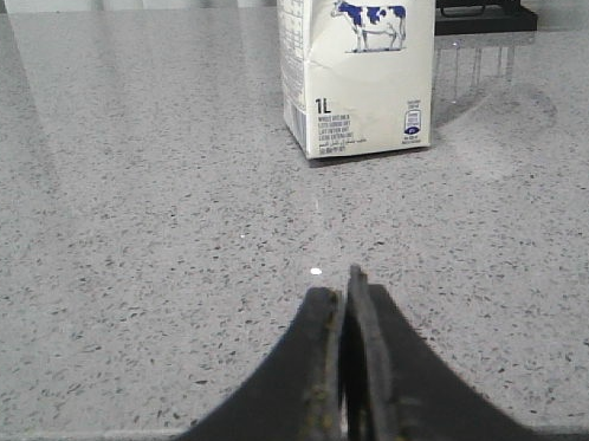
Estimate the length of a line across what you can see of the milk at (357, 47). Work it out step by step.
True size ≈ 8.6 cm
Opposite edges: (280, 47), (434, 47)
Size in pixels = 434 - 280 = 154 px
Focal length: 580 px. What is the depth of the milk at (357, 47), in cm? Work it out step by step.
Depth = focal length * true size / size in pixels = 580 * 8.6 / 154 = 32.4 cm
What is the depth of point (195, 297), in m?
0.229
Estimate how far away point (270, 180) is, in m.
0.315
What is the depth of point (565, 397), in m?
0.180
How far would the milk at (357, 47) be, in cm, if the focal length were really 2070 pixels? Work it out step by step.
Depth = focal length * true size / size in pixels = 2070 * 8.6 / 154 = 115.6 cm
